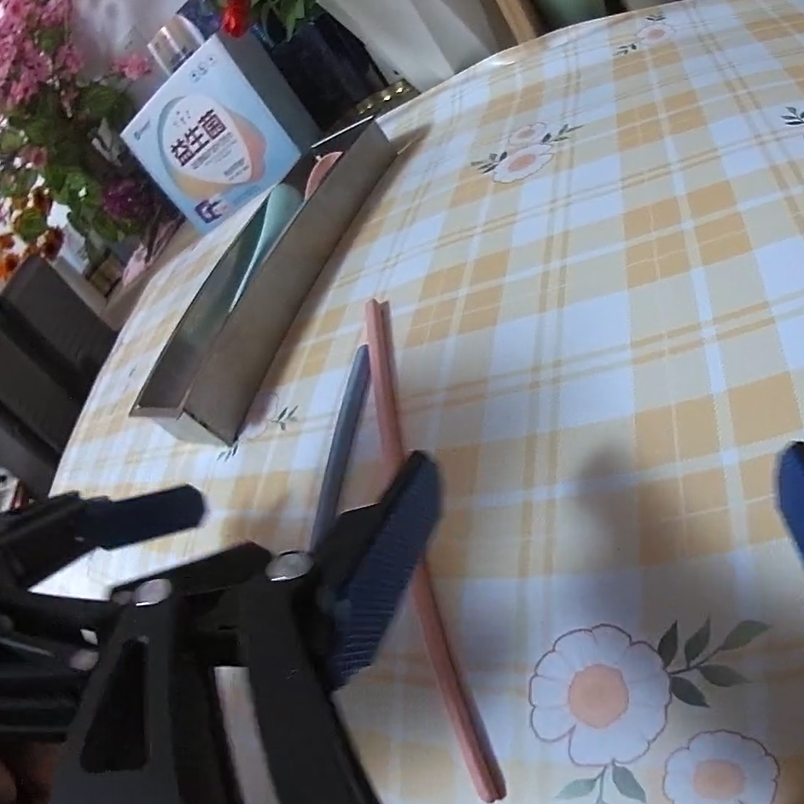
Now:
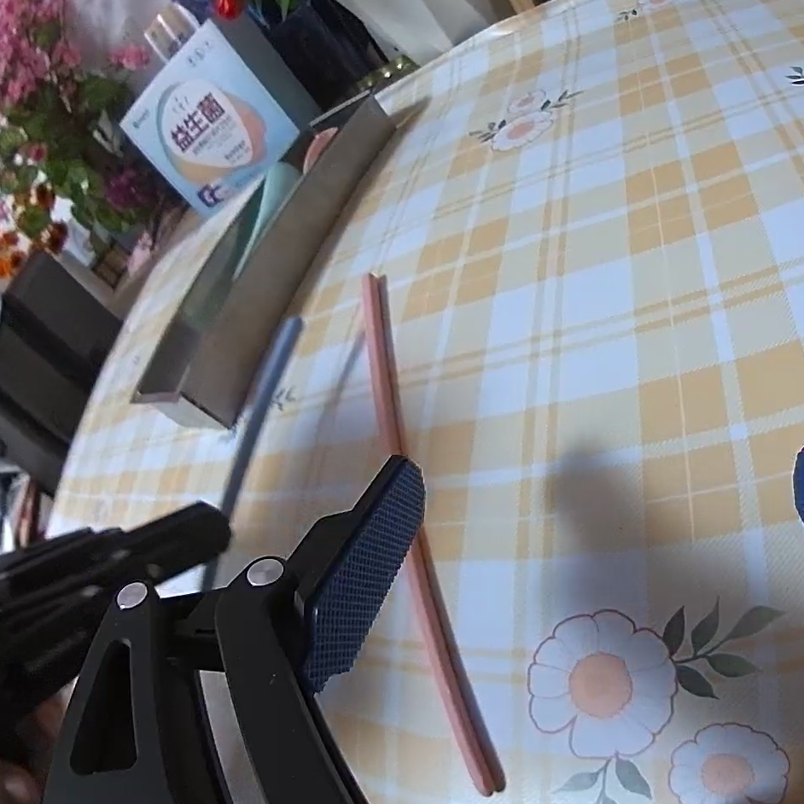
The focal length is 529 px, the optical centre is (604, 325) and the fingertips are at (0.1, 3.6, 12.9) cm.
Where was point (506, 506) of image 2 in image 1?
[508, 527]
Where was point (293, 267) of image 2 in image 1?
[294, 290]
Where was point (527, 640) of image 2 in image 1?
[529, 654]
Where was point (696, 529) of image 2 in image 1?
[689, 548]
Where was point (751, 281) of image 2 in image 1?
[743, 315]
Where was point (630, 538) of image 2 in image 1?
[626, 557]
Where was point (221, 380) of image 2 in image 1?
[222, 397]
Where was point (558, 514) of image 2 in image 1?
[559, 534]
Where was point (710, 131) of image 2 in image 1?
[706, 168]
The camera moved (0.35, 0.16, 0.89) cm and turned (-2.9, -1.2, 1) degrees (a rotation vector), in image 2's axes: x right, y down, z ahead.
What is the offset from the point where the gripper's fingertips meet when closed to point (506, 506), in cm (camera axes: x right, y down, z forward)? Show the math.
In image 1: (508, 527)
Lens distortion: small
With the camera's turn undone = (508, 527) rotated by (2.9, 1.2, -1) degrees = (524, 498)
Disparity in x = 524 - 506 = 18 px
Pixels from centre = 524 - 604 = -80 px
Depth = (focal length · move right - pixels from centre · move ahead) / disparity = (529 · 0.35 - (-80) · 0.89) / 18 = (185.15 - (-71.2)) / 18 = 256.35 / 18 = 14.2 cm
Right of the camera ≈ -2.8 cm
Down from the camera ≈ 5.1 cm
From the fingertips = (right, down, depth) - fingertips = (-2.8, 5.1, 14.2) - (0.1, 3.6, 12.9) = (-2.9, 1.5, 1.3) cm
Between the fingers? maybe
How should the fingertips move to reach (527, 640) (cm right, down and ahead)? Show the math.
In image 1: (529, 654)
Lens distortion: too large to triangulate
Depth by eye ≈ 11.9 cm
Right of the camera ≈ -2.0 cm
Down from the camera ≈ 8.2 cm
From the fingertips = (right, down, depth) - fingertips = (-2.0, 8.2, 11.9) - (0.1, 3.6, 12.9) = (-2.1, 4.6, -1.0) cm
Between the fingers? no
